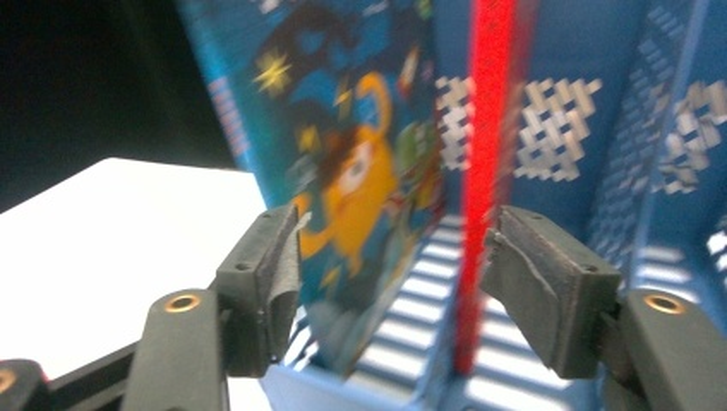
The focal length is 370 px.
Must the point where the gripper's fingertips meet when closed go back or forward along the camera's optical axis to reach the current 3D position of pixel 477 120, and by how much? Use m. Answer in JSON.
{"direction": "forward", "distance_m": 0.030}

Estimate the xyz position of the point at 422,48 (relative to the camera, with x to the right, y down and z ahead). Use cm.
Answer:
(4.5, -11.8, 28.1)

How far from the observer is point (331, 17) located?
0.182 m

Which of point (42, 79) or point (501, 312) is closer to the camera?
point (501, 312)

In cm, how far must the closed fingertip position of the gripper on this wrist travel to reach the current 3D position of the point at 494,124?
6.3

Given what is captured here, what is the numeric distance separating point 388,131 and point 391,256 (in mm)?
93

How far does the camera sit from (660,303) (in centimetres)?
6.2

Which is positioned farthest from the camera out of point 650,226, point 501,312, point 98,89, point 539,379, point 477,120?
point 98,89

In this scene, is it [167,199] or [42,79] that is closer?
[167,199]

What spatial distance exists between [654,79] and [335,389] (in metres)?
0.226

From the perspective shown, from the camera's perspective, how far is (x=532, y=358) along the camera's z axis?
246 mm

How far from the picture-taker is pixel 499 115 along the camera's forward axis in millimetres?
139

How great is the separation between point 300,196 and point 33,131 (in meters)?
1.354

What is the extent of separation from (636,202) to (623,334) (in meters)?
0.169

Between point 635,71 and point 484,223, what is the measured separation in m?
0.175

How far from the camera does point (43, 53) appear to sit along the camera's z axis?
1112mm

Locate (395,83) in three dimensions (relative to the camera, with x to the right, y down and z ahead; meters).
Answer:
(0.021, -0.082, 0.248)

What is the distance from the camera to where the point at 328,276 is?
0.686 feet

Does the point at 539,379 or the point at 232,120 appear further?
the point at 539,379

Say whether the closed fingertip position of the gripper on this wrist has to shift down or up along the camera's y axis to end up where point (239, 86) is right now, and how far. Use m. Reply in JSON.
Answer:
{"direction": "up", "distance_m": 0.051}

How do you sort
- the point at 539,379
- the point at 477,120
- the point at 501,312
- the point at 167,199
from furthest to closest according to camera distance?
the point at 167,199, the point at 501,312, the point at 539,379, the point at 477,120

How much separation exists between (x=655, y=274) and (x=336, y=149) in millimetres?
273

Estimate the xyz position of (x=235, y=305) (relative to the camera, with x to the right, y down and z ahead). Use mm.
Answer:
(-24, 19, 70)

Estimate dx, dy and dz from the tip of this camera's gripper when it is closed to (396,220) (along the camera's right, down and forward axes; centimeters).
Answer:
(1.7, 0.4, 16.8)

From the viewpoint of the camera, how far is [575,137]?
30.2 centimetres

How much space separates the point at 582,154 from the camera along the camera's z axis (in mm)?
307

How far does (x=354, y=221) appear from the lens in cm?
22.6
